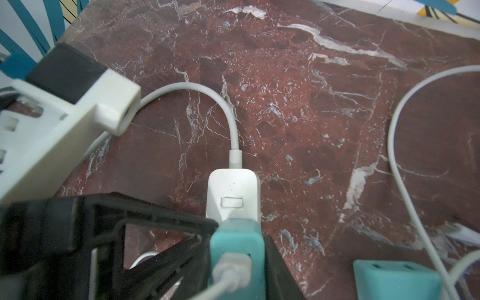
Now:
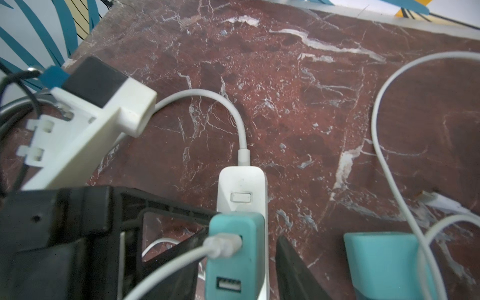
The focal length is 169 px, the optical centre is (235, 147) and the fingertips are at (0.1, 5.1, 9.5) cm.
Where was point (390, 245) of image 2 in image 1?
[409, 282]
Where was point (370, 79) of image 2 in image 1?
[388, 87]
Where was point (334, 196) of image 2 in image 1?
[344, 217]
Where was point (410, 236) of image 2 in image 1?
[432, 274]
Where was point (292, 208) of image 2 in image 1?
[297, 228]
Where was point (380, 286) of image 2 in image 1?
out of view
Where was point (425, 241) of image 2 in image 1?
[450, 281]
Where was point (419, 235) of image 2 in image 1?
[443, 274]
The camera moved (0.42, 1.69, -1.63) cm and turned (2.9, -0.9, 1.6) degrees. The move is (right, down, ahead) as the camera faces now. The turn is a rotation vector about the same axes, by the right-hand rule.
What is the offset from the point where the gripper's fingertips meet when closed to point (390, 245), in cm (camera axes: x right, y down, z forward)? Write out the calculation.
In image 1: (409, 282)
Lens distortion: small
Corrected for the turn = (409, 282) rotated by (-2.9, 0.9, -1.6) degrees = (426, 294)
Shift in y = 294 - 245 = 49 px
Pixels from centre = 294 - 147 = 147 px
Depth = (focal length × move down - pixels from centre × move ahead) / shift = (169 × 1.69 - 147 × (-1.63)) / 49 = (285.61 - (-239.61)) / 49 = 525.22 / 49 = 10.7 cm
Right of the camera ≈ 9.9 cm
Down from the camera ≈ 5.8 cm
Offset = (right, down, depth) - fingertips = (9.9, 5.8, 10.7) - (0.1, 5.1, 9.5) = (9.8, 0.7, 1.2) cm
Between the fingers? no
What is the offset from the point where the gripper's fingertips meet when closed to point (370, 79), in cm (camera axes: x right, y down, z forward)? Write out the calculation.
In image 1: (388, 87)
Lens distortion: small
Corrected for the turn = (388, 87) rotated by (-2.9, 0.9, -1.6) degrees = (389, 91)
Shift in x = 389 - 370 = 19 px
Pixels from centre = 389 - 235 = 154 px
Depth = (focal length × move right - pixels from centre × move ahead) / shift = (169 × 0.42 - 154 × (-1.63)) / 19 = (70.98 - (-251.02)) / 19 = 322 / 19 = 16.9 cm
Right of the camera ≈ 13.5 cm
Down from the camera ≈ -6.4 cm
Offset = (right, down, depth) - fingertips = (13.5, -6.4, 16.9) - (0.1, 5.1, 9.5) = (13.4, -11.5, 7.4) cm
Between the fingers? no
